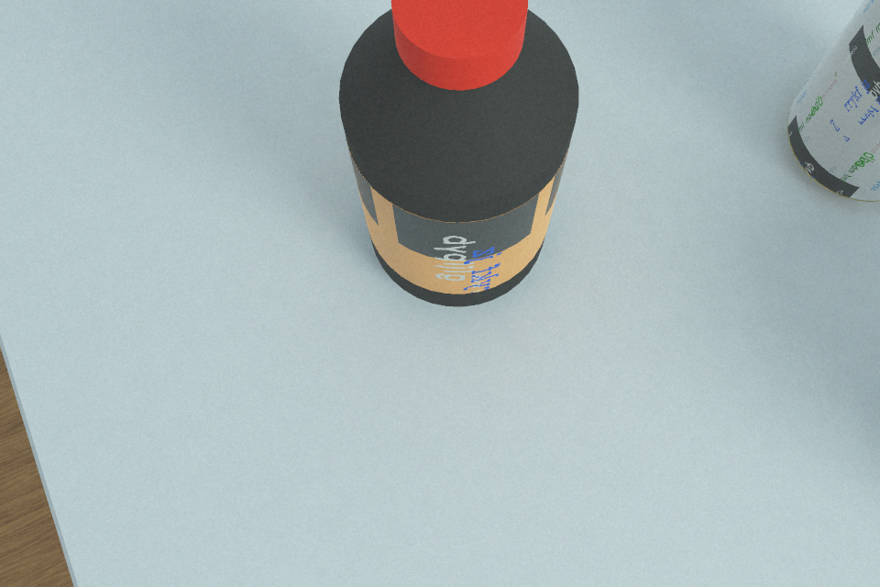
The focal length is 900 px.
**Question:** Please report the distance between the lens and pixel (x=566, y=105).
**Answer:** Approx. 22.9 cm.

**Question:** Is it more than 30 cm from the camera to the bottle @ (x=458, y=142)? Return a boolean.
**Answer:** False

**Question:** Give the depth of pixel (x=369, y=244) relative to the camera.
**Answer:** Approx. 31.9 cm.

